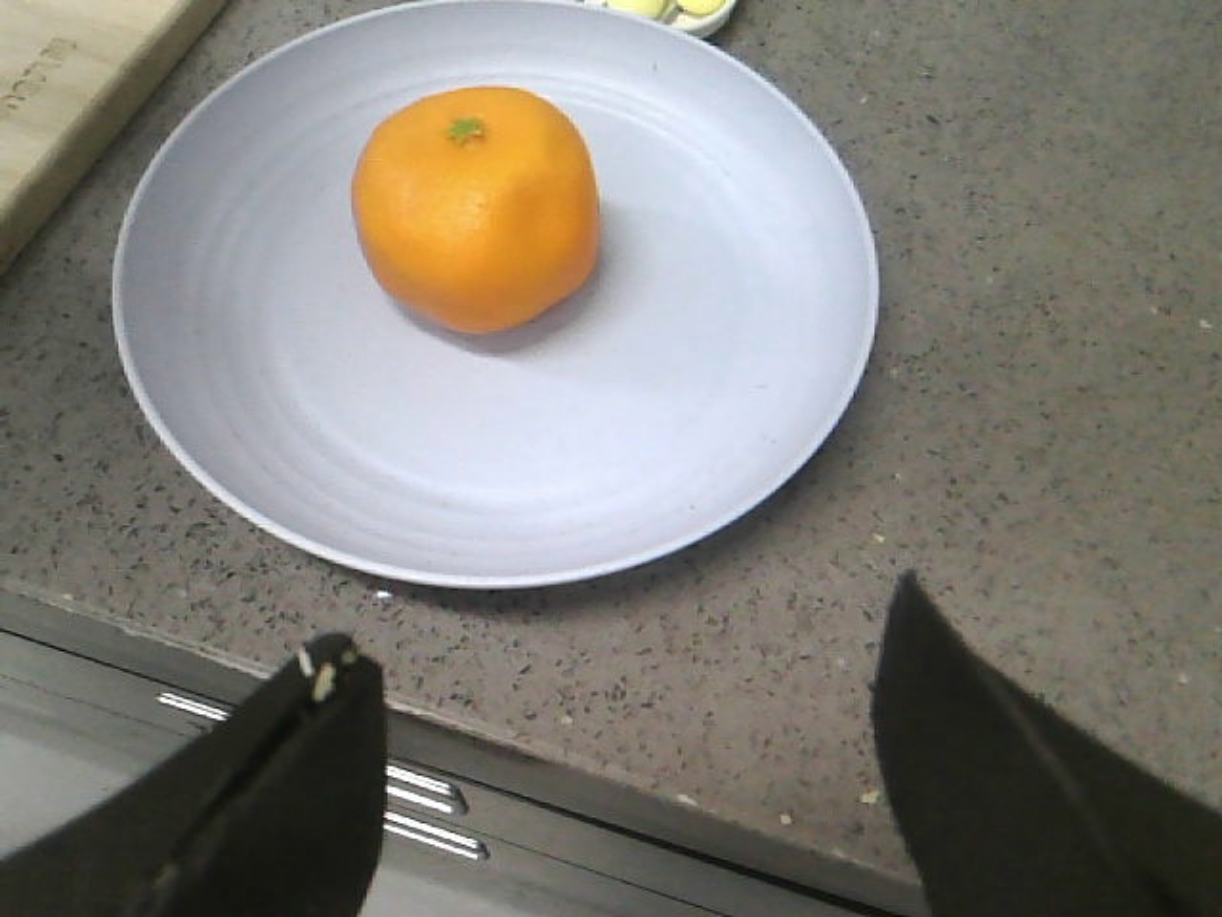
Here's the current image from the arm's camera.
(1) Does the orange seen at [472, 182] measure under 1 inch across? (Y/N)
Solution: N
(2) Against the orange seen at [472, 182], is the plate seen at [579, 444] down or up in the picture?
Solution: down
